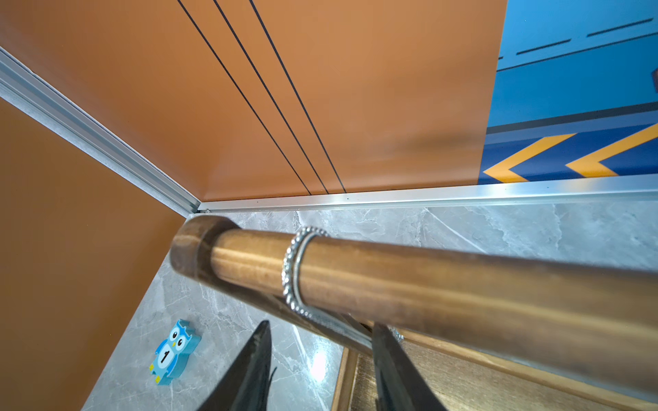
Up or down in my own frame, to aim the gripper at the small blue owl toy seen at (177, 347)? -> Down.
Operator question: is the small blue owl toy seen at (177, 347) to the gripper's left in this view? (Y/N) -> Y.
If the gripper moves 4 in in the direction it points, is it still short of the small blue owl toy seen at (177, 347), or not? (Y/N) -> Y.
